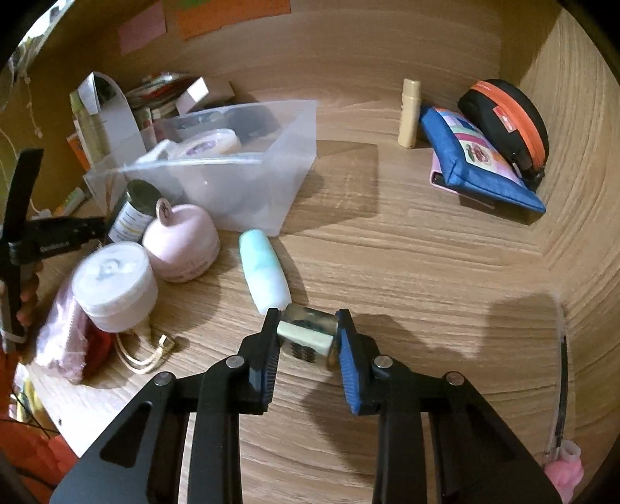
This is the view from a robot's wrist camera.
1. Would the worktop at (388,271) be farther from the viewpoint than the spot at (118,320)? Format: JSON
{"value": true}
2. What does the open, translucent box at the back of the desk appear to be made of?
Translucent plastic
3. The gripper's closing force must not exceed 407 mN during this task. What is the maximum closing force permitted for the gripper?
407 mN
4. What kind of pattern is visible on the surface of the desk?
The surface of the desk displays a streaked wood-grain pattern.
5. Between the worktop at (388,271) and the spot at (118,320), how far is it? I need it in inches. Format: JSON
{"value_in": 7.3}
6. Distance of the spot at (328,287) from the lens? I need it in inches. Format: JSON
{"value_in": 6.3}
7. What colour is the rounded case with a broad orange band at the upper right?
Apart from its orange band, the case is black.
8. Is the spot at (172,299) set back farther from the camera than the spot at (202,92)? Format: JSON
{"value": false}
